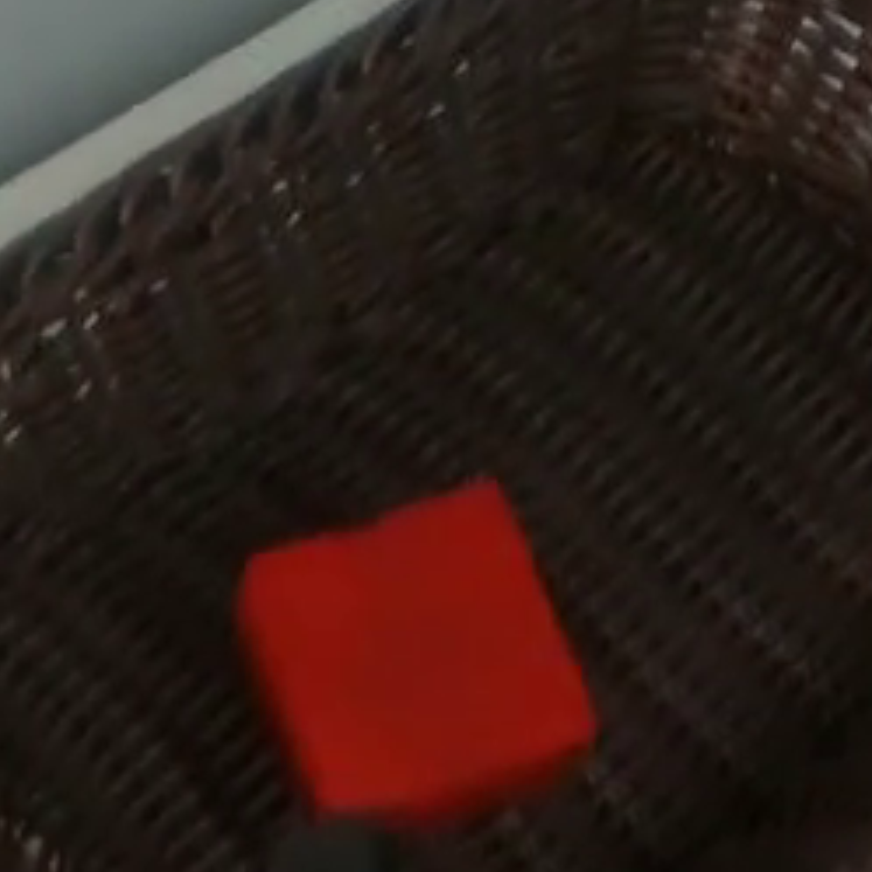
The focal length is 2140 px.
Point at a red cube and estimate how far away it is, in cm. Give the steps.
Pixel: (414, 660)
Endpoints: (366, 526), (470, 813)
Apparent span = √((470 - 366)² + (813 - 526)²) = 305 px
Actual span ≈ 5.2 cm
Distance = focal length · actual span / apparent span = 2140 · 5.2 / 305 = 36.5 cm
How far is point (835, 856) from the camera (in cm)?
36.3
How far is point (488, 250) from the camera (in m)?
0.463
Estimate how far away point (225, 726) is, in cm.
41.3
